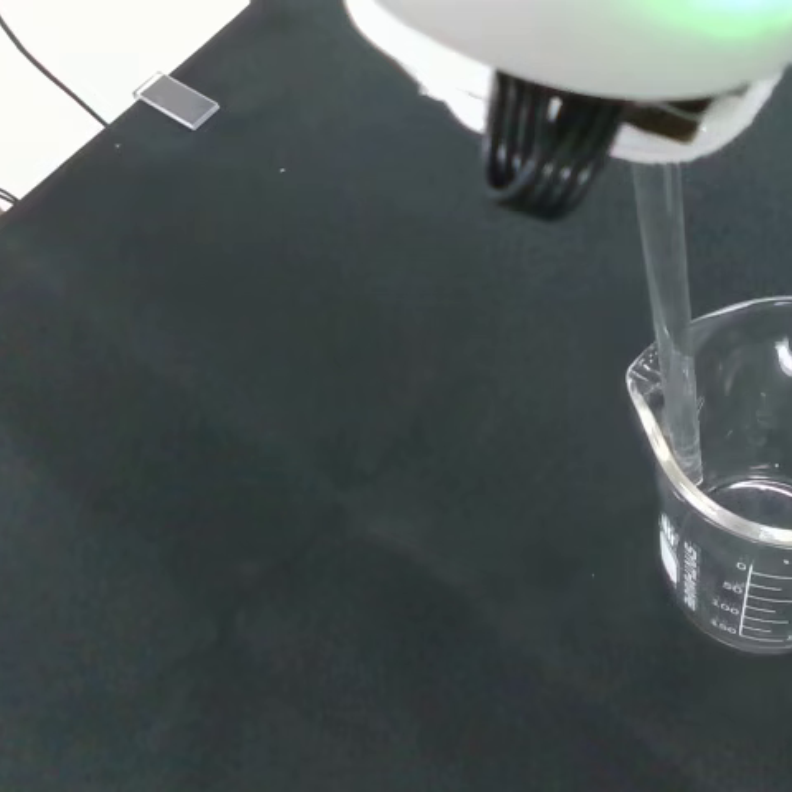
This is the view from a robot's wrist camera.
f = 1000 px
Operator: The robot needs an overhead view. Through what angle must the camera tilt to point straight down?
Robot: 35°
